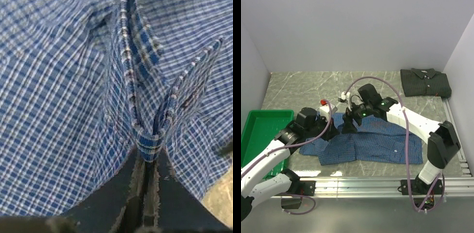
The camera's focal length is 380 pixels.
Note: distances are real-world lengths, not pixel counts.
Between the spot at pixel (x=19, y=175) and the spot at pixel (x=42, y=4), the distance is 0.128 m.
The camera sees the spot at pixel (x=19, y=175) at a depth of 0.284 m.
In camera coordinates, the spot at pixel (x=145, y=12) has a depth of 0.310 m.
